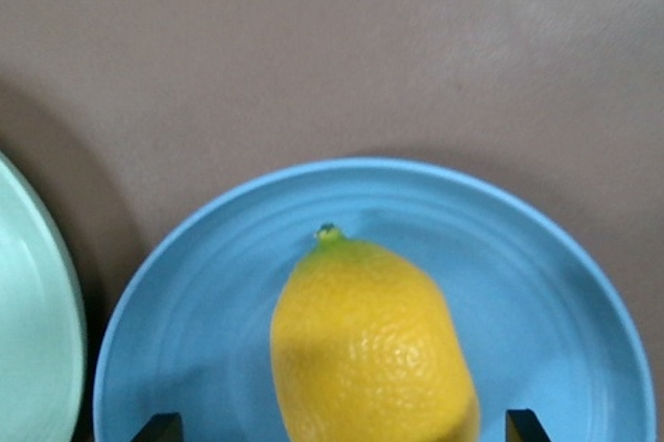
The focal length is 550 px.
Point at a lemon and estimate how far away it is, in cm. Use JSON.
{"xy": [370, 373], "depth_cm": 15.1}
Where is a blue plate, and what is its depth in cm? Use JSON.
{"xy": [550, 341], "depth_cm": 19.6}
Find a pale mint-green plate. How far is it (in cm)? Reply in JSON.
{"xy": [6, 331], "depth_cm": 20.7}
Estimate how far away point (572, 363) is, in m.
0.195
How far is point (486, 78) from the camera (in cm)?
19.5
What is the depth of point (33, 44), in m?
0.202
